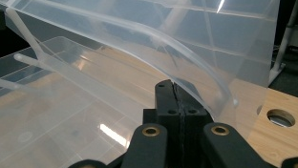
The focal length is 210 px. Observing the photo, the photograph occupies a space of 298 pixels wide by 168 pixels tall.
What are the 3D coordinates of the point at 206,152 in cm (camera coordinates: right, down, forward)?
(1.9, 2.3, 6.8)

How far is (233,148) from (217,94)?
0.032 m

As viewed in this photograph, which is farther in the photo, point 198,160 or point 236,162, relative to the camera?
point 198,160

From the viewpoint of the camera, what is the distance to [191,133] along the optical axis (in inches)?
3.19

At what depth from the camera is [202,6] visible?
0.320ft

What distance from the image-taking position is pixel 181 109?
3.40 inches

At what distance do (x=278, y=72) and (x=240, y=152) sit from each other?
1.835 m

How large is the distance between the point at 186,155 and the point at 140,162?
31 millimetres

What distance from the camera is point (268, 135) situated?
364mm

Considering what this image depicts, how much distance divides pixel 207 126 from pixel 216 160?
1.4 cm

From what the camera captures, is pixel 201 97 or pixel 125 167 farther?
pixel 201 97

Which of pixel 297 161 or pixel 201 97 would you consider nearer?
pixel 297 161

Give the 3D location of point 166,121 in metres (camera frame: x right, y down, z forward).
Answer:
(0.007, 0.015, 0.081)

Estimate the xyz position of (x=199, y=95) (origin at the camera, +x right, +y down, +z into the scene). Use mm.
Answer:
(22, 5, 90)

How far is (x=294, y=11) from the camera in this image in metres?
1.338

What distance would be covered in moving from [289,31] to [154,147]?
1735mm

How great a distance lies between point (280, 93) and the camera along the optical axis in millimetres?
455

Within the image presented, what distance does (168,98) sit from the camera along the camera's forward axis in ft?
0.308

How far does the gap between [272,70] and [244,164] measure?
6.002ft

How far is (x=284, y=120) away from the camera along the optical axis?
1.324 feet

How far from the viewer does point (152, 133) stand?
0.241ft
